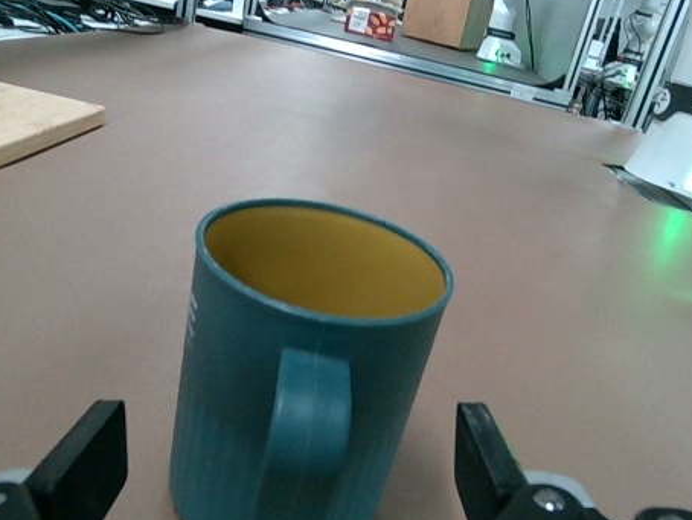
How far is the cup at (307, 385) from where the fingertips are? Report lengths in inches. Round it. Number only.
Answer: 1
